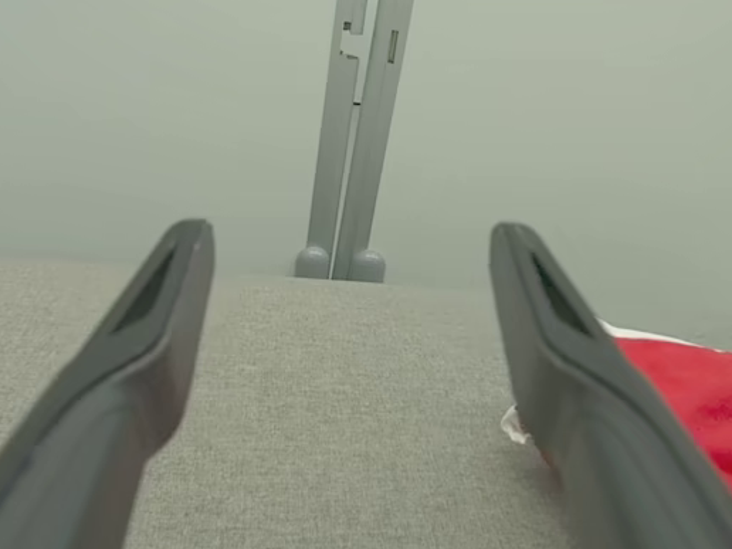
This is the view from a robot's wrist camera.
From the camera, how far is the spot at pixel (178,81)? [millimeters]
Around 702 mm.
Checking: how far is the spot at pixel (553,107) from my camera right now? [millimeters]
781 mm from the camera.
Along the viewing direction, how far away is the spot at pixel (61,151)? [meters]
0.713 m or so.
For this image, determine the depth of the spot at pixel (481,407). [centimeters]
37.2 cm.
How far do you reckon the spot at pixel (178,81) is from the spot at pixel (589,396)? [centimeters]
My estimate is 69.5 cm.
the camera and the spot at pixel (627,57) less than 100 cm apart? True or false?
true
